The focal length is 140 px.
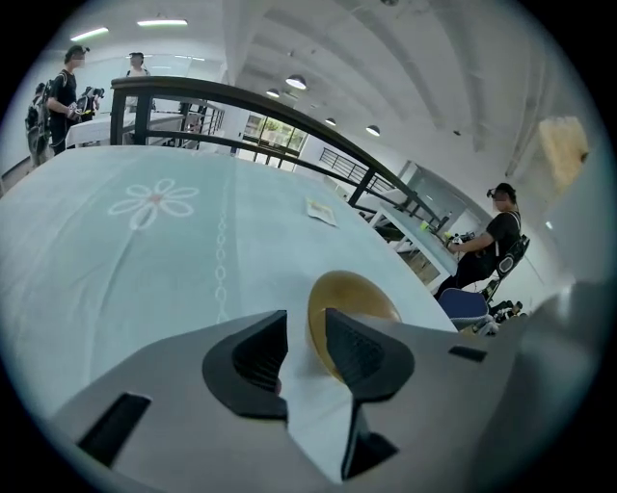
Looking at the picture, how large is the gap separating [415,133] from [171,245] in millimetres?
6188

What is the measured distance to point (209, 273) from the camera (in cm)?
13.9

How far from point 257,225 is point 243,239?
1.73 inches

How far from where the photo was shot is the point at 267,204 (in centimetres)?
30.0

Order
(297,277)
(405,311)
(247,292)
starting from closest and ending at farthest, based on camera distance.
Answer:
(247,292)
(297,277)
(405,311)

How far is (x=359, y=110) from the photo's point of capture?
4.55 metres

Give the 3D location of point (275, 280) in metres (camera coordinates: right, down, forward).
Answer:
(-0.039, 0.048, 0.172)

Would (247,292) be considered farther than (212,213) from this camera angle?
No

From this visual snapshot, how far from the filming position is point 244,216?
23.8cm

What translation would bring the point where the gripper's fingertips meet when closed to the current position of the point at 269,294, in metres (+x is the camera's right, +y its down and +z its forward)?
(-0.050, 0.006, 0.045)

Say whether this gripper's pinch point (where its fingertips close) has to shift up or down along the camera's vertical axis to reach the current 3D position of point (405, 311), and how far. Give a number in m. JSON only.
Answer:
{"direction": "down", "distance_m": 0.077}

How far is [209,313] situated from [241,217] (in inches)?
6.45

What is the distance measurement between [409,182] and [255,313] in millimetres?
6148

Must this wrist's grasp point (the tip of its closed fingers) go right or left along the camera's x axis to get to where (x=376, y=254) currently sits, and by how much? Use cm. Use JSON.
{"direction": "right", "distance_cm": 16.6}

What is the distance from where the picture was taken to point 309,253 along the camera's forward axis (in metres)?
0.24

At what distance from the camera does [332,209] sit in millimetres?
435

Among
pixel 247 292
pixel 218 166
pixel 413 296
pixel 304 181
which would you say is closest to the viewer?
pixel 247 292

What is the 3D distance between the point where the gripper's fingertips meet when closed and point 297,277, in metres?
0.08

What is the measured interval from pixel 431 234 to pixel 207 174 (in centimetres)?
194.3

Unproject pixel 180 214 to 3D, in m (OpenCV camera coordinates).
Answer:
(-0.190, -0.041, 0.177)

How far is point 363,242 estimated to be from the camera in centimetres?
36.1

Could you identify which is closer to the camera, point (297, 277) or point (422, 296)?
point (297, 277)

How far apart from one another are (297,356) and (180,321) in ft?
0.37

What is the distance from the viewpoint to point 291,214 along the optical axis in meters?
0.31

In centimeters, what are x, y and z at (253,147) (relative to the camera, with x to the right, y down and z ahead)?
(-25.9, -45.4, 60.7)

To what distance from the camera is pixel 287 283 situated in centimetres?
17.6
